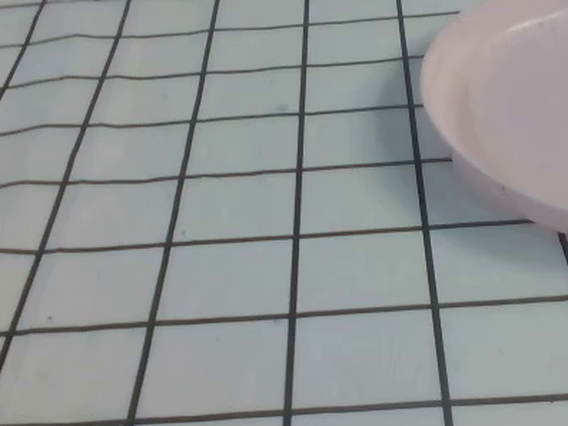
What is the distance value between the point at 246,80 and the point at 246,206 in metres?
0.091

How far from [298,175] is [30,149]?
0.406ft

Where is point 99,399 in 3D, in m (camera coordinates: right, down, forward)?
(-0.058, 0.060, 0.280)

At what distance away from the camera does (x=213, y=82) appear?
41.3 centimetres

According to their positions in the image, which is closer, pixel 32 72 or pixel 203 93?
pixel 203 93

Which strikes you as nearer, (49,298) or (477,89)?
(49,298)

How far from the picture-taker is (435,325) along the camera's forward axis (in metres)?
0.281

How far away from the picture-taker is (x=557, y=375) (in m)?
0.259

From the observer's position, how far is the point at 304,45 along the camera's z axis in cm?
42.7

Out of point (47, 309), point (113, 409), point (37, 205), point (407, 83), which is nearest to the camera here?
point (113, 409)

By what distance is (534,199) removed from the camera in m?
0.291

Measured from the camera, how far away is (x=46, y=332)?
0.306 meters

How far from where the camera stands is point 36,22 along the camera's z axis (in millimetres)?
483

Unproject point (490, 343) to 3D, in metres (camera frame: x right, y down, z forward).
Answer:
(0.066, 0.042, 0.272)

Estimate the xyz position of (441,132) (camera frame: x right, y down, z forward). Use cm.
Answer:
(6.0, -3.1, 32.4)

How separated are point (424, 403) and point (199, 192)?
138 mm

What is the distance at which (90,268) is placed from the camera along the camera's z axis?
328mm

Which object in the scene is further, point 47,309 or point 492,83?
point 492,83

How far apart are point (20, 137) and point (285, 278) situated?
0.160 m

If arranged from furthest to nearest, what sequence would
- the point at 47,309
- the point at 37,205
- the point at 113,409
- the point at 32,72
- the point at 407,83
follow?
the point at 32,72 > the point at 407,83 > the point at 37,205 > the point at 47,309 > the point at 113,409

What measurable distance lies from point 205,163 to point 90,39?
135mm

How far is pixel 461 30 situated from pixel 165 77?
0.142 m

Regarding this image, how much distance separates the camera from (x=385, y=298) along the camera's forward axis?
29.4cm
